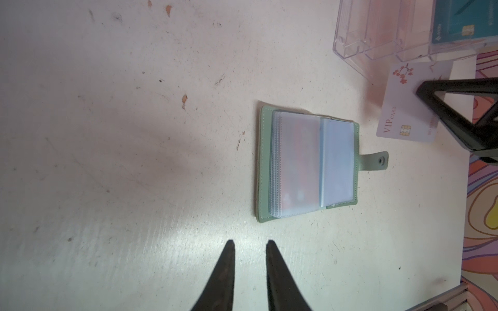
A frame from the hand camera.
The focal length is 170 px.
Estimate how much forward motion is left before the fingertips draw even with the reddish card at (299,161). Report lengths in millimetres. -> 94 mm.
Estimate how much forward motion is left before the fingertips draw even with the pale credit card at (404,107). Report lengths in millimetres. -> 149 mm.
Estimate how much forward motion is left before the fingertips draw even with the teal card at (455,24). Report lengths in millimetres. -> 137 mm.
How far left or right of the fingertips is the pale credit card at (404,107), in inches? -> 7.5 in to the right.
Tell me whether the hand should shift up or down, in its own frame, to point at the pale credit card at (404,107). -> Up.
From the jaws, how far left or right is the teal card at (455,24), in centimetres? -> 20.0 cm to the right.
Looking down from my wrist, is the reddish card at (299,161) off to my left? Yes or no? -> No.
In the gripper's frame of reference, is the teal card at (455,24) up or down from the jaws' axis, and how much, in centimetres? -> 11.7 cm up.
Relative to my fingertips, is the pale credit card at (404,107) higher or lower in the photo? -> Higher.
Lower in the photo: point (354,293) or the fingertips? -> Point (354,293).
